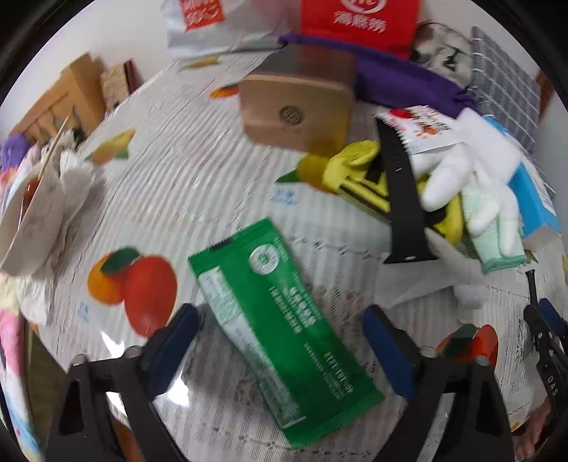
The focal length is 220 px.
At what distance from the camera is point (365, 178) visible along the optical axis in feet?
0.422

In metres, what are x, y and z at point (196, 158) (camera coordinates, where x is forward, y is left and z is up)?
(0.160, 0.069, 0.073)

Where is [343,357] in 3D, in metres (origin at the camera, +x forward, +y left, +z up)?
(0.099, -0.032, -0.057)

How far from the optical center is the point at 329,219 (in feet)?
0.443

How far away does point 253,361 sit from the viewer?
0.324 ft

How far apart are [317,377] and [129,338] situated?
0.114m

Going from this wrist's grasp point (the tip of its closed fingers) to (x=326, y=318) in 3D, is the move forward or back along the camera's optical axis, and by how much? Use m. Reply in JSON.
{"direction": "back", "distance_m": 0.019}

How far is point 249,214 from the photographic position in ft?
0.447

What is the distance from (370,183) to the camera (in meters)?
0.126

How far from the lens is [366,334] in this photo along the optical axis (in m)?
0.100

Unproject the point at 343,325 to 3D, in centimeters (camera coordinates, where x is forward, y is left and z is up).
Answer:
(11.0, -3.4, -4.3)

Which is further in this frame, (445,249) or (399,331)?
(445,249)

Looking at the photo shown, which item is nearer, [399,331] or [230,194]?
[399,331]

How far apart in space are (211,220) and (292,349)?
91 mm

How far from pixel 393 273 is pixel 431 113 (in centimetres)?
13.8

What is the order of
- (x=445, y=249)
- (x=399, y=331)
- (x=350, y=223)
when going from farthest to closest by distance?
1. (x=350, y=223)
2. (x=445, y=249)
3. (x=399, y=331)

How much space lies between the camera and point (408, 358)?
62 millimetres

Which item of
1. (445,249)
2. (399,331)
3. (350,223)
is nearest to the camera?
(399,331)

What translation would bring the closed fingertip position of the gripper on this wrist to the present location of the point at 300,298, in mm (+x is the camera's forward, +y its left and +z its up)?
(-19, -10, 8)

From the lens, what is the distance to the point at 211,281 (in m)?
0.114

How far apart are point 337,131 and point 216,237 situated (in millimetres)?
110

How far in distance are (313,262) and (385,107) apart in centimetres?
22.1

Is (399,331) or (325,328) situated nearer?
(399,331)

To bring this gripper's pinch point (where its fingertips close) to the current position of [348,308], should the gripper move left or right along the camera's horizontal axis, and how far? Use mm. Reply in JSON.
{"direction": "right", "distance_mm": 38}

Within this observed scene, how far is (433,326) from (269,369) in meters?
0.104

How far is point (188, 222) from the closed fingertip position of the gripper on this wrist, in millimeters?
79

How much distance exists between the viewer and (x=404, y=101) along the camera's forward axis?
0.601 ft
